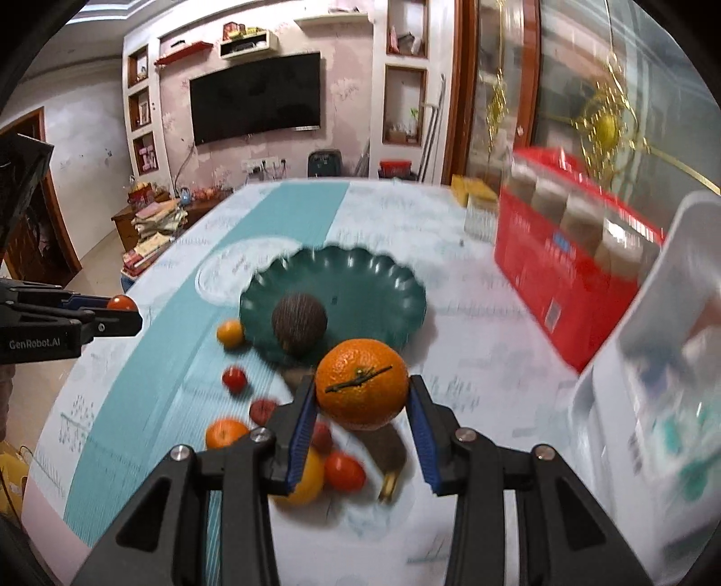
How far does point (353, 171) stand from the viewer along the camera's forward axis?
1.92m

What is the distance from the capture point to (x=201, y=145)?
67.59 inches

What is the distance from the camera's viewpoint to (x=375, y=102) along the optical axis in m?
1.50

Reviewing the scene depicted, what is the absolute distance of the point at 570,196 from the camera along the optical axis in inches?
9.78

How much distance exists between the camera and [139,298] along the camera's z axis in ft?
1.23

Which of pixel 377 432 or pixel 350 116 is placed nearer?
pixel 377 432

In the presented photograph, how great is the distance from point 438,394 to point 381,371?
0.20 m

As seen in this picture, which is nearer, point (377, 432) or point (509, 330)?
point (377, 432)

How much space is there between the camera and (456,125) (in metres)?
1.17

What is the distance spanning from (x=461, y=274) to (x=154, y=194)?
2510 mm

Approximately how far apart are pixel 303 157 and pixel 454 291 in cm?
194.3

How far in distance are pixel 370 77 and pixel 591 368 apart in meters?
2.12

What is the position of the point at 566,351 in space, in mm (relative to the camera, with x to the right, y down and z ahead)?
(270, 54, 288)

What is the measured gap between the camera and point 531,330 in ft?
1.12

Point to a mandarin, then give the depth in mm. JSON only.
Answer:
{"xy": [362, 383], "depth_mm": 98}

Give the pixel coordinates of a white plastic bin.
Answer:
(667,361)

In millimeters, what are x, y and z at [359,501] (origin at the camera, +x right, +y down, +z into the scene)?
(-2, 158, 190)

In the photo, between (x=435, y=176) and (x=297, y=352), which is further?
(x=435, y=176)

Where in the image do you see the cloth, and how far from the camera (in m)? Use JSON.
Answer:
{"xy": [450, 338], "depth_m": 0.330}

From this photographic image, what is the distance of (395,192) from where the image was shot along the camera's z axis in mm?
742
